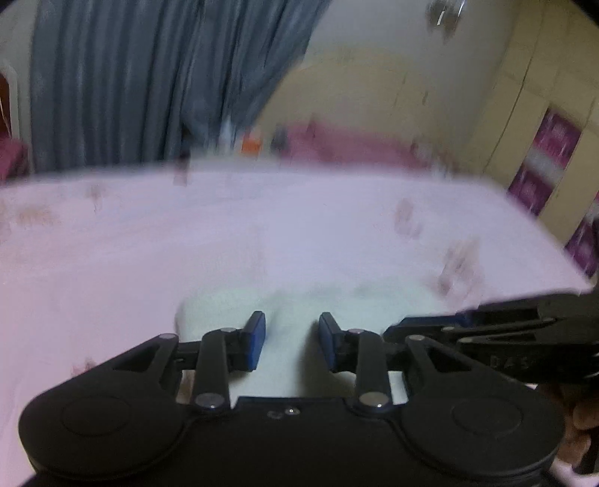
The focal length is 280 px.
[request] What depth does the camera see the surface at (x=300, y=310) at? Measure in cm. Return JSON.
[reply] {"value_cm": 18}
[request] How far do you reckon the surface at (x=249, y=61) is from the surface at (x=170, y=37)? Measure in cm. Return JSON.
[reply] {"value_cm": 41}
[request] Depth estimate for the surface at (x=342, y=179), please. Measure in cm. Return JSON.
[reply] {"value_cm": 40}
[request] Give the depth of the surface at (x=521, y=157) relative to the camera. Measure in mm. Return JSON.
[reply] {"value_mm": 1707}
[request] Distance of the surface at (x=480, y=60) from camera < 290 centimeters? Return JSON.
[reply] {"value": true}
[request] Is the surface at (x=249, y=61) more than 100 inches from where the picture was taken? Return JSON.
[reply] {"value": false}
